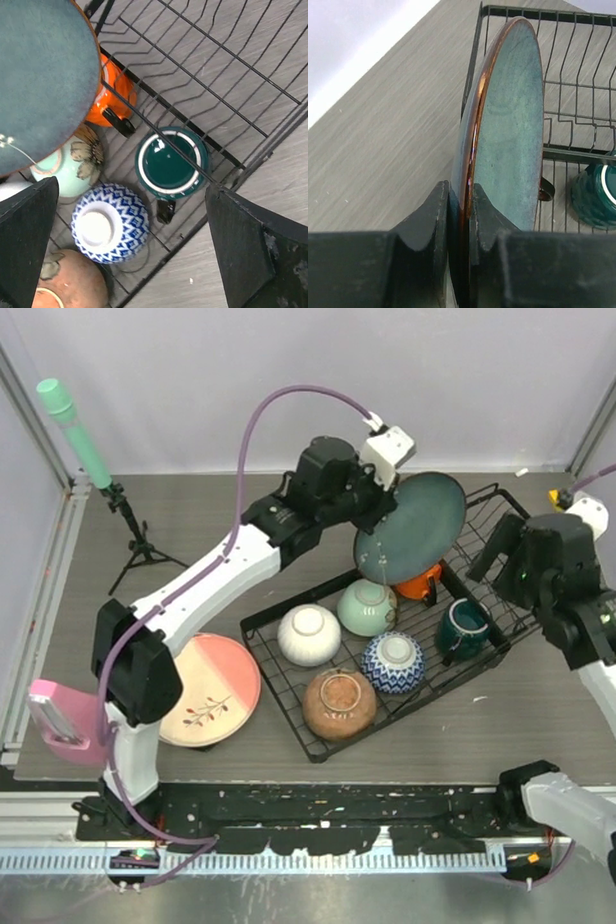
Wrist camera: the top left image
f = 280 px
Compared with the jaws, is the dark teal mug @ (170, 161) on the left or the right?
Right
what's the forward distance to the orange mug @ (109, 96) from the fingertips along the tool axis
0.188m
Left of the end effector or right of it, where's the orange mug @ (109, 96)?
Left
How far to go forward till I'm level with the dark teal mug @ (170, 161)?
0.105m
